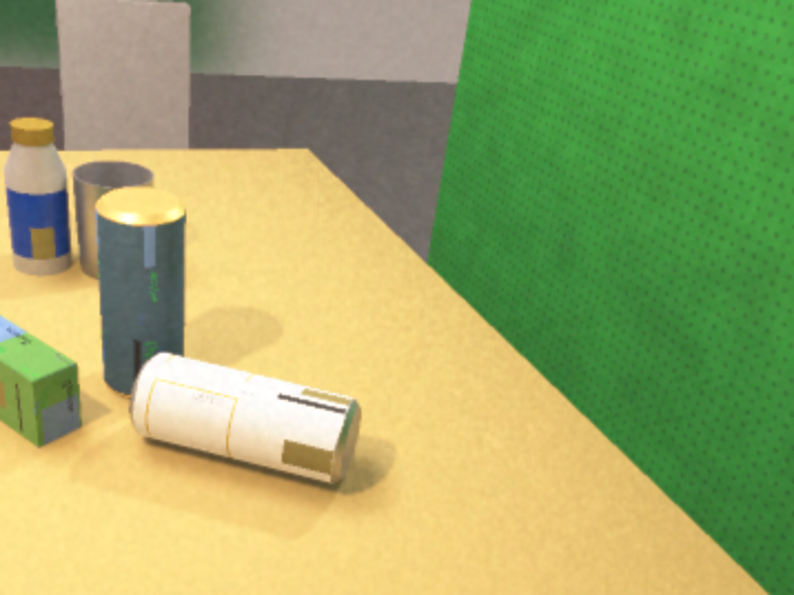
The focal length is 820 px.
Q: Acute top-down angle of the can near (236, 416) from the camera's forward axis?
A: 81 degrees
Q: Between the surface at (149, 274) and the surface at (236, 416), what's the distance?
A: 0.11m
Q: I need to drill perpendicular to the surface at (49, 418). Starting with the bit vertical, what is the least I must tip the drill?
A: 90 degrees
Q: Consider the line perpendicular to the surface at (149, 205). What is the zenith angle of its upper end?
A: 1 degree
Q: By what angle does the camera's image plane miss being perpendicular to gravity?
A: 63 degrees
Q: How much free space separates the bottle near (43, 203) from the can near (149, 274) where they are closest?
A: 0.15m
